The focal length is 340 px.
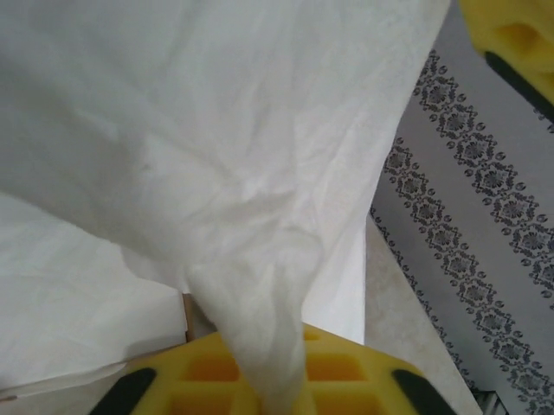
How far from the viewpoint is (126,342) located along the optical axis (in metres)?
0.304

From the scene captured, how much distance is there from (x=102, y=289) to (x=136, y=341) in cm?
5.8

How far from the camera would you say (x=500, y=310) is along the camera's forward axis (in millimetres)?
616

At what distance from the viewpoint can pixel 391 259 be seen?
66.4 centimetres

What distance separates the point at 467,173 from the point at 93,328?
616 millimetres

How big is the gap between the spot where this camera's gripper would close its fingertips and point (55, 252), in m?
0.296

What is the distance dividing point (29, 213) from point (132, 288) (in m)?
0.117

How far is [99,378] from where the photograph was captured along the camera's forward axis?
296 millimetres

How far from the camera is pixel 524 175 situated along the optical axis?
1.783ft

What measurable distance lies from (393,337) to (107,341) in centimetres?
45.7

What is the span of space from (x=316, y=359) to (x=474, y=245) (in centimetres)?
66.3

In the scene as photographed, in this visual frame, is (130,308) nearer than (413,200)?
Yes

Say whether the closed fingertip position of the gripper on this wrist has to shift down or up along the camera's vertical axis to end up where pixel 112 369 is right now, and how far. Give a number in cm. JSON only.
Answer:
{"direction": "down", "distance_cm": 10.7}

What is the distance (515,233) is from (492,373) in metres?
0.288

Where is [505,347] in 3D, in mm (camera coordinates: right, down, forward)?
(434, 255, 624)

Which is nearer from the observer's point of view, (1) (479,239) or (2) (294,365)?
(2) (294,365)

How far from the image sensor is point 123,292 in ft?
1.066

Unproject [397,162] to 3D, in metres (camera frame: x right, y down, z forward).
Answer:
(0.258, -0.099, 0.692)

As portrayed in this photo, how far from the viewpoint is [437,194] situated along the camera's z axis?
0.651 metres

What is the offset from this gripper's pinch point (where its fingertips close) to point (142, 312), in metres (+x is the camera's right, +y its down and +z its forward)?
(-0.124, 0.064, 0.231)

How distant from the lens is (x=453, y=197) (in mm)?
631

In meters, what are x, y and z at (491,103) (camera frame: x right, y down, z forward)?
(0.360, -0.176, 0.551)

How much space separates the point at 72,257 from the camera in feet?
1.042

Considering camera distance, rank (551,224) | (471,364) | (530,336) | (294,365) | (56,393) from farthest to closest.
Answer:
1. (471,364)
2. (530,336)
3. (551,224)
4. (56,393)
5. (294,365)

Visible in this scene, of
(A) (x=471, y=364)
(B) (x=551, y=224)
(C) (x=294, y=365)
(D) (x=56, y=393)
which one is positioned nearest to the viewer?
(C) (x=294, y=365)

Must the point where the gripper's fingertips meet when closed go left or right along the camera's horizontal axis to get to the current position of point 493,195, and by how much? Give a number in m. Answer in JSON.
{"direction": "right", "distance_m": 0.383}

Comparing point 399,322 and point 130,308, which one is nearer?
point 130,308
